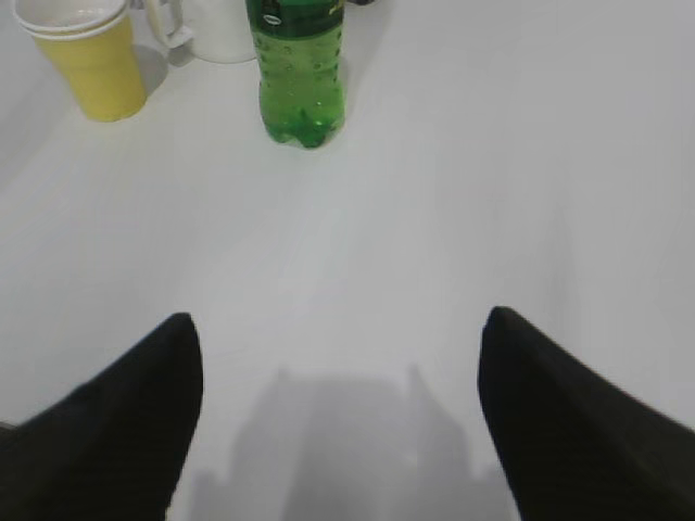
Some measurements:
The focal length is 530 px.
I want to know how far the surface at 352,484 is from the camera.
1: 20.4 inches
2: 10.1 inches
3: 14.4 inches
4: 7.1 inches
2
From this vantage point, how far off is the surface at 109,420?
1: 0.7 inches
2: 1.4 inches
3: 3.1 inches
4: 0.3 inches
3
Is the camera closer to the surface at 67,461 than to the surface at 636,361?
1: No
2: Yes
2
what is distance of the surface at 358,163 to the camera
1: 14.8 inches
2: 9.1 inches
1
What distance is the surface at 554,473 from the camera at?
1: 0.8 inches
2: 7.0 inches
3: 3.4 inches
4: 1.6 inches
3
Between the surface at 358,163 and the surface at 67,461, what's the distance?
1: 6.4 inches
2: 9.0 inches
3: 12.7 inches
3
